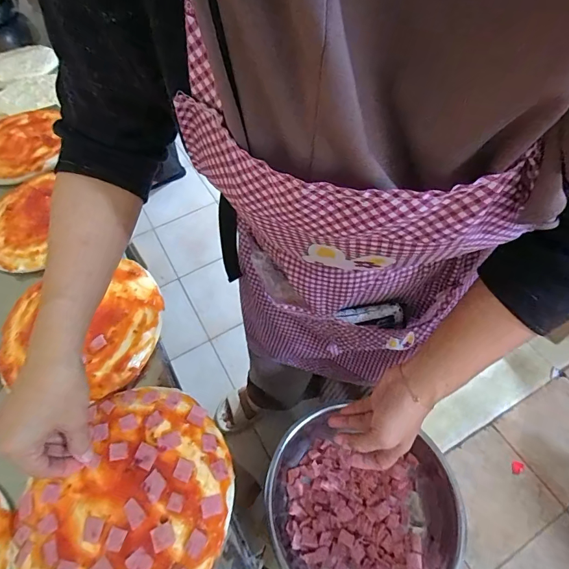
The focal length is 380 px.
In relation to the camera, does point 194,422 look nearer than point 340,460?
Yes

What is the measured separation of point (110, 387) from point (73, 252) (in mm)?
184

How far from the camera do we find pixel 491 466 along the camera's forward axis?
1.111 metres

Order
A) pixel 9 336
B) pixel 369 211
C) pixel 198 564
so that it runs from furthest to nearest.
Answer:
pixel 9 336
pixel 198 564
pixel 369 211

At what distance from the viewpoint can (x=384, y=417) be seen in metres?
0.399

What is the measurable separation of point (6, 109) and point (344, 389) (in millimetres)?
1051

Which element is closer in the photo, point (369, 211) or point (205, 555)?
point (369, 211)

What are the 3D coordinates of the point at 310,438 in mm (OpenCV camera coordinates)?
(41, 250, 644)

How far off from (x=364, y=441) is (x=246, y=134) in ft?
1.101

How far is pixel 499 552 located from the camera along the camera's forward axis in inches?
39.97

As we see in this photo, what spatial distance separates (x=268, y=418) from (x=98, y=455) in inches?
32.18

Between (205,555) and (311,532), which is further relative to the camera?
(311,532)

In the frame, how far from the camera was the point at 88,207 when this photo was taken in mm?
325

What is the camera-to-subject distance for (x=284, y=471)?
2.004 feet

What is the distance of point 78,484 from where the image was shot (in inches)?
14.68

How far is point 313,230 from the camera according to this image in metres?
0.235

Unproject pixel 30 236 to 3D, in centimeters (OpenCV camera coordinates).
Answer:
(-38.4, -7.4, 56.1)

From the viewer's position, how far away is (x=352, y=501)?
58.0 cm

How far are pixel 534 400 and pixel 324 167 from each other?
135.6 centimetres

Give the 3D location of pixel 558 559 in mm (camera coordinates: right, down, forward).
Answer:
(672, 672, 1012)

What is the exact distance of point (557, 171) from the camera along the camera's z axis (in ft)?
0.591

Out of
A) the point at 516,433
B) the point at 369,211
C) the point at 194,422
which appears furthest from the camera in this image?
the point at 516,433

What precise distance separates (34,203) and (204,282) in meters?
0.876
